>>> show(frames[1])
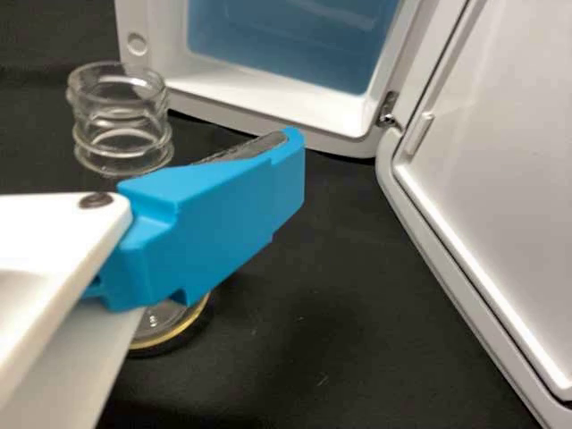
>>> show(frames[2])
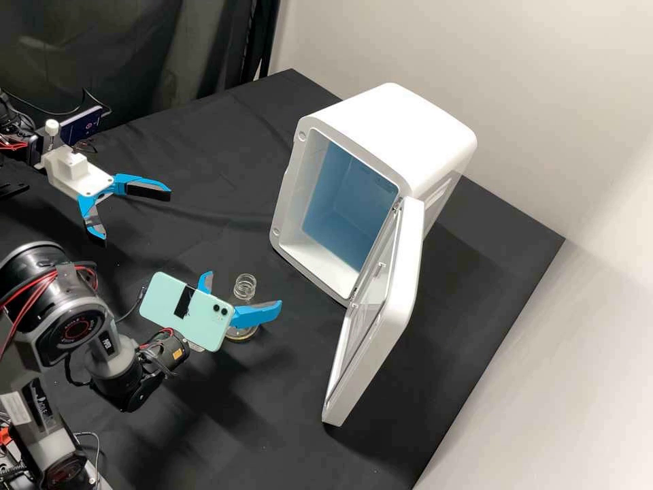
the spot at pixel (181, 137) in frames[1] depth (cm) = 37
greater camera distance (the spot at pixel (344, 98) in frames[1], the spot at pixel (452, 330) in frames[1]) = spot at pixel (344, 98) in frames[1]
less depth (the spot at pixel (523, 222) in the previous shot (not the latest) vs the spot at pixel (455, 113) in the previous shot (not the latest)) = spot at pixel (523, 222) in the previous shot (not the latest)
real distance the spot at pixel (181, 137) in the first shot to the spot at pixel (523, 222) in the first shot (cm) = 28
